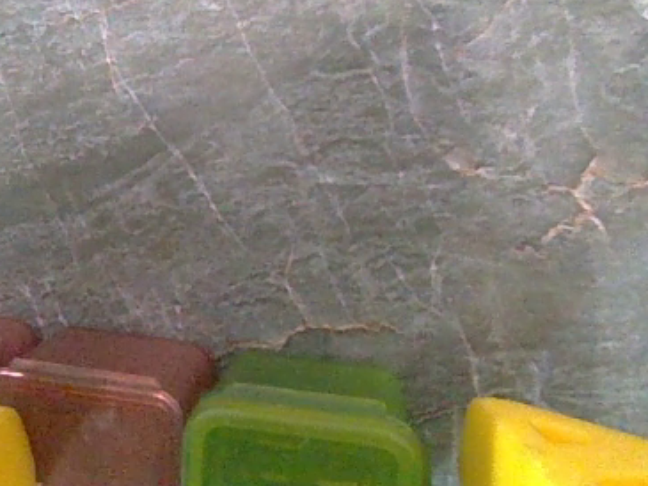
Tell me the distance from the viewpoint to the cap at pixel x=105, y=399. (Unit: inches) Roughly 3.6 in.
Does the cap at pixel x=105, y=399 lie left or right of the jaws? For the cap at pixel x=105, y=399, it's left.
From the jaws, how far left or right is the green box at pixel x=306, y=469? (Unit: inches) Something like 0.3 in to the right.
